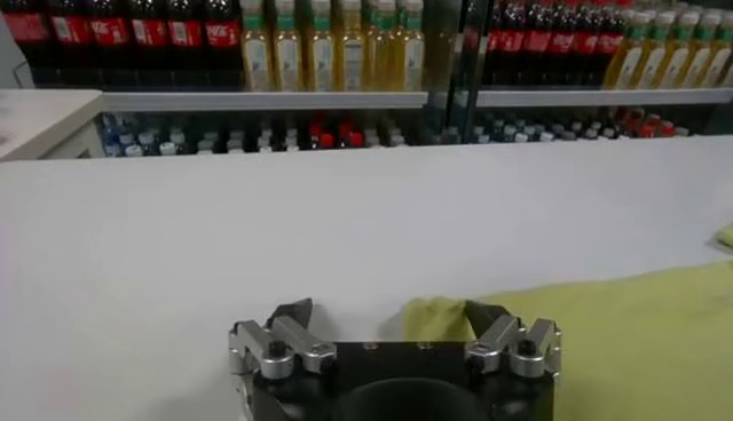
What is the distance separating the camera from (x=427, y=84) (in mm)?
930

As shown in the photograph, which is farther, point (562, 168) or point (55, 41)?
point (55, 41)

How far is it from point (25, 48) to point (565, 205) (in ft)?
3.28

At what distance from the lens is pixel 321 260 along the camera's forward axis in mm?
269

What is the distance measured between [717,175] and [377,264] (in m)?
0.43

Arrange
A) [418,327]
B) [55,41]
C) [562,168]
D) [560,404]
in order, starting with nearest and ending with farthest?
[560,404] < [418,327] < [562,168] < [55,41]

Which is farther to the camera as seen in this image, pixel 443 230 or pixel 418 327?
pixel 443 230

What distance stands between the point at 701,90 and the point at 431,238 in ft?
4.20

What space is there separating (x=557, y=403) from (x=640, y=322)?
0.311 feet

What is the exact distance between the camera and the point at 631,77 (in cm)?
106.5

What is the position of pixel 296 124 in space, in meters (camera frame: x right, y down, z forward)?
(-0.204, -0.266, 1.089)

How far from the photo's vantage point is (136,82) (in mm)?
815

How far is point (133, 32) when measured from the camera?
76.9 cm

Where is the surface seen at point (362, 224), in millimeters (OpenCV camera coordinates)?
(-3, 7, 309)

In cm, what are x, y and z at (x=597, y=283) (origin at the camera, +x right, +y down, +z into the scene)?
(16.1, 4.7, 26.3)

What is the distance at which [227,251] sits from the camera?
0.27 metres

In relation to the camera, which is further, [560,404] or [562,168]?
[562,168]

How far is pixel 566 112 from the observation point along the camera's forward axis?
1301 mm

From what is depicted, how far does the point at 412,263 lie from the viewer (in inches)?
10.69

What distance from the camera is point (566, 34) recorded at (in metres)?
0.96

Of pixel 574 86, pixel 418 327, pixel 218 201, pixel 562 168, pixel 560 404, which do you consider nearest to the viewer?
pixel 560 404

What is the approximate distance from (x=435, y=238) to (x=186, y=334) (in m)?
0.19

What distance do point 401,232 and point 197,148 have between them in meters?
0.83
